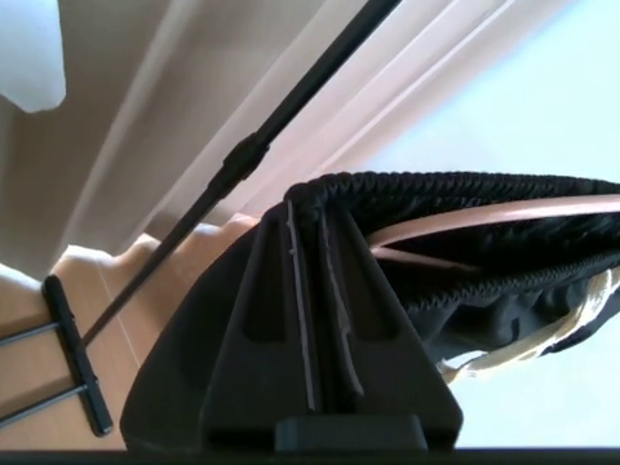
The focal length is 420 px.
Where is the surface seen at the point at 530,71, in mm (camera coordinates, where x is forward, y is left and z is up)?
(1174, -592, 434)

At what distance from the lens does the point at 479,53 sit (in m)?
1.164

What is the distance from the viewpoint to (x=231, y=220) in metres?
1.442

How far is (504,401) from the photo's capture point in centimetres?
135.9

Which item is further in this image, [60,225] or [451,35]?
[451,35]

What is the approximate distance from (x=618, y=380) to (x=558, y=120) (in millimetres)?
706

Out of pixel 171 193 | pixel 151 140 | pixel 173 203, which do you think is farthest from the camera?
pixel 173 203

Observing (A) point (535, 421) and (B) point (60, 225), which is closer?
(B) point (60, 225)

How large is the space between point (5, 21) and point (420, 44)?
0.822 m

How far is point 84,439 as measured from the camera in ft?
2.934

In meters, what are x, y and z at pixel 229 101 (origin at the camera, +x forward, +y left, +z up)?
(0.716, 0.138, 0.228)

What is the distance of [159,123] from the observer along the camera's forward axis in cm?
74.0

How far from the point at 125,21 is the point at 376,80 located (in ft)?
2.112

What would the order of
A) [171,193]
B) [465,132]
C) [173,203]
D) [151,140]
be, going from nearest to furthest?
[151,140] < [171,193] < [173,203] < [465,132]

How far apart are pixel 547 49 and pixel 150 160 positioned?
1044mm

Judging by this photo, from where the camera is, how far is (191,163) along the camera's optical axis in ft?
2.729

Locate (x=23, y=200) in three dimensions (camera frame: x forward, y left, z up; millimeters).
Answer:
(740, 532, 60)

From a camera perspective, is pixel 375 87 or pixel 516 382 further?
pixel 516 382

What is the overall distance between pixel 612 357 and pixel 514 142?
2.053ft

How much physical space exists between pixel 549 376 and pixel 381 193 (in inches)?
54.41

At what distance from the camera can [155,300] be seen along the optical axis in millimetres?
1163

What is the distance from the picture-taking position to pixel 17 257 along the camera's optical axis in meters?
0.900

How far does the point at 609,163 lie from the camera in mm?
1108
